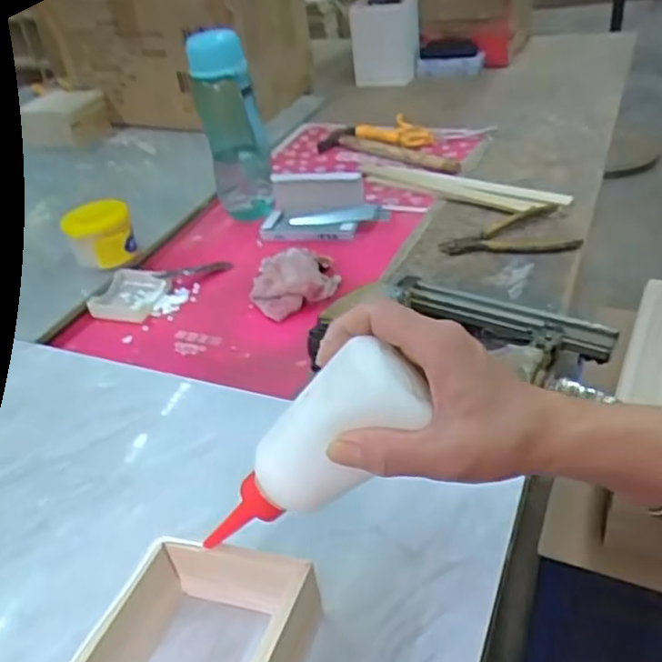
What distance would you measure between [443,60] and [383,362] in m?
1.115

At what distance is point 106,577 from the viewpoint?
441 millimetres

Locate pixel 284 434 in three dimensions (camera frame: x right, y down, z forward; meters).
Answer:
(-0.025, 0.055, 0.345)

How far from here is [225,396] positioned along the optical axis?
22.87 inches

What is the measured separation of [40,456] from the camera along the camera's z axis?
0.545 m

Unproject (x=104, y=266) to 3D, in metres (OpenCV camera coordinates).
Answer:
(-0.273, -0.077, 0.778)

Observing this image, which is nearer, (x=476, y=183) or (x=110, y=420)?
(x=110, y=420)

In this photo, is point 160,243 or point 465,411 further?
point 160,243

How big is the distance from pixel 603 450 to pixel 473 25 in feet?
3.863

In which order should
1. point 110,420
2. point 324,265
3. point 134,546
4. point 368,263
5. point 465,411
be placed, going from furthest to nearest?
point 368,263
point 324,265
point 110,420
point 134,546
point 465,411

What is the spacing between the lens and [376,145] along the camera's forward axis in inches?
40.15

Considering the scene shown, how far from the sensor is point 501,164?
0.942 m

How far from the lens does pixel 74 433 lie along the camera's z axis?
56.6 centimetres

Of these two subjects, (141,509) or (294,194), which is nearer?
(141,509)

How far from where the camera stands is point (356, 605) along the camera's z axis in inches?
16.17

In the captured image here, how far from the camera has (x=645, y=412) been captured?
1.106 ft

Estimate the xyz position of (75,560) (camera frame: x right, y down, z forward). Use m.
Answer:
(-0.181, 0.163, 0.459)

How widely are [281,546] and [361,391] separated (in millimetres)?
181

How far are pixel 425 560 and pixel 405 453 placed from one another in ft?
0.475

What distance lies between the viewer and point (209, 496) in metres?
0.491

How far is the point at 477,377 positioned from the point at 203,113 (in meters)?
0.643

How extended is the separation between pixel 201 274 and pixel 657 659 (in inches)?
28.12

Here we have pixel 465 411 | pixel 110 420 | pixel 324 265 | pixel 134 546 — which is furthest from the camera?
pixel 324 265
